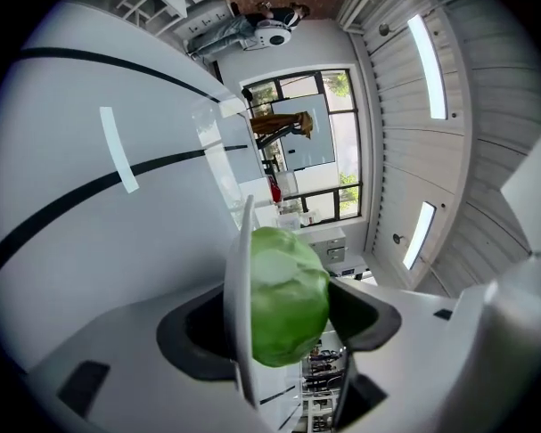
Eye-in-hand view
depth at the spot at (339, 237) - 281.6 centimeters
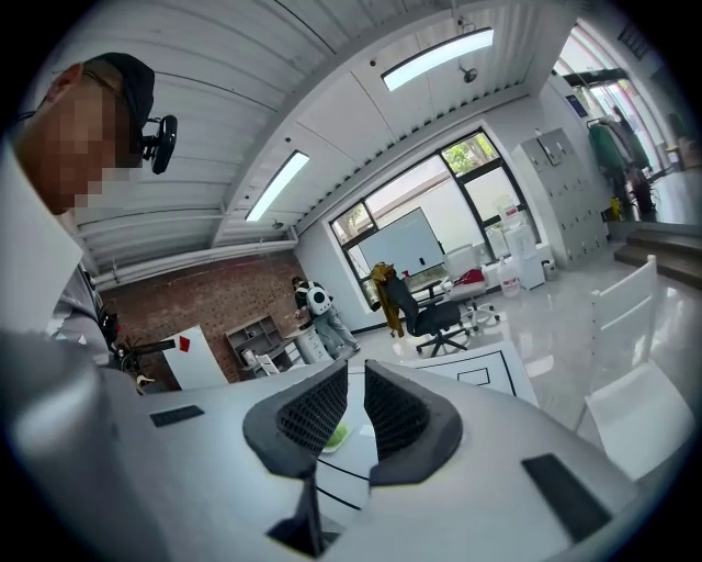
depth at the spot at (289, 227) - 352.8 centimeters
